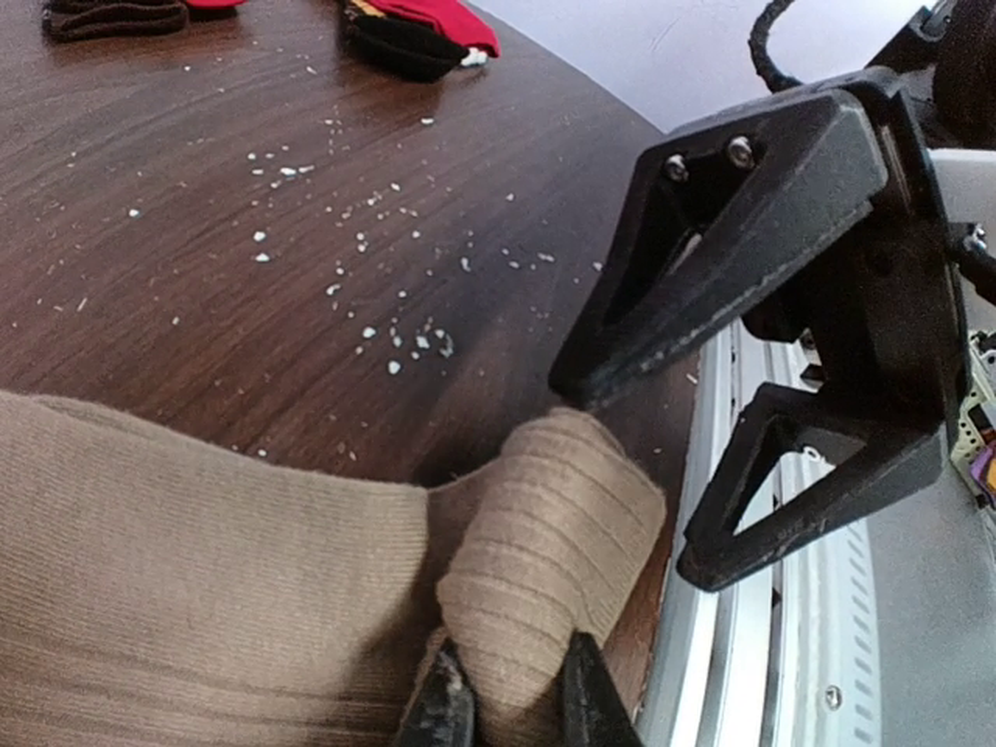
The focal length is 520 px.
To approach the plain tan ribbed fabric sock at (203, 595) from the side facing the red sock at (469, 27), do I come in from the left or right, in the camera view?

right

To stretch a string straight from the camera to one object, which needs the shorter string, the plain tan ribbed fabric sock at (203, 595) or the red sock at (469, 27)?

the plain tan ribbed fabric sock

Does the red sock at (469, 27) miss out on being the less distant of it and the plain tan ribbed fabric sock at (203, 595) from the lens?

yes

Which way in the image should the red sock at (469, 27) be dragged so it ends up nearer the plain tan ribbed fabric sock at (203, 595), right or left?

left

